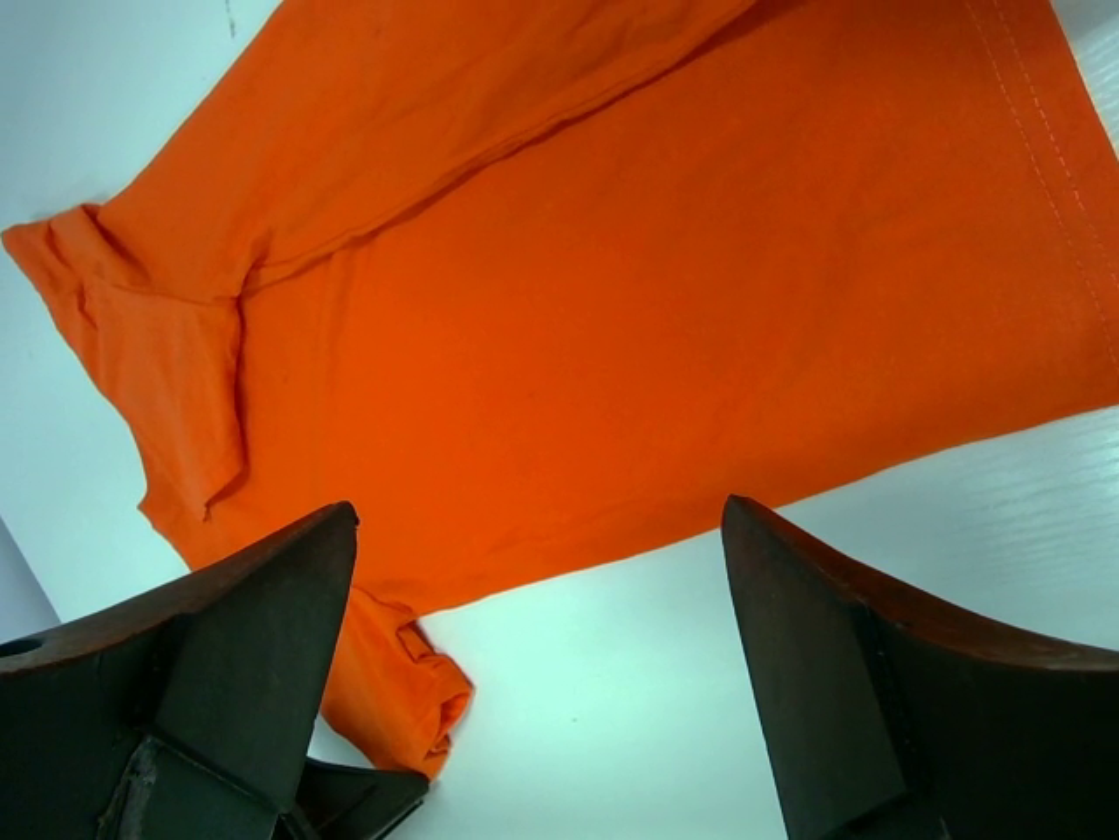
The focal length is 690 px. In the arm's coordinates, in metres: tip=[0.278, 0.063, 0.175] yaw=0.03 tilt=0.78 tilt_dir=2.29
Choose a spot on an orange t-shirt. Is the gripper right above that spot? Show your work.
Orange t-shirt: at (530, 280)
Going straight down, the gripper lands at: (756, 375)
Error right in the image ~ -0.102 m
Error up in the image ~ 0.033 m
Image right, in the arm's axes = (cos(yaw), sin(yaw)) = (cos(0.03), sin(0.03)) = (1.000, 0.030)
Image up, in the arm's axes = (-sin(yaw), cos(yaw)) = (-0.030, 1.000)
Move = error right * image right + error up * image up = -0.102 * (1.000, 0.030) + 0.033 * (-0.030, 1.000) = (-0.103, 0.030) m
Goal = tip + move = (0.278, 0.063) + (-0.103, 0.030) = (0.175, 0.093) m
Length of the move = sqrt((-0.103)**2 + 0.030**2) = 0.107 m
Lined up (within 0.02 m)? 0.107 >= 0.02, so no
